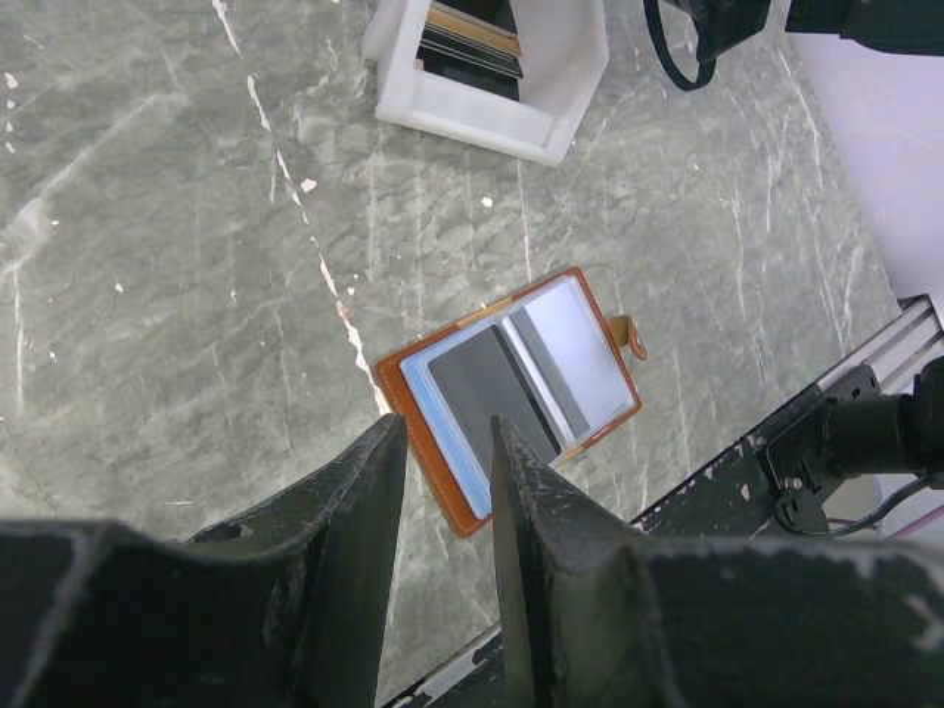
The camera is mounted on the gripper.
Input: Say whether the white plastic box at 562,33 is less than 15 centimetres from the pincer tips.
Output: No.
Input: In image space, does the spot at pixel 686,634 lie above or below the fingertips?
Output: Below.
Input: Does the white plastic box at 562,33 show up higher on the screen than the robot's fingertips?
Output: Yes.
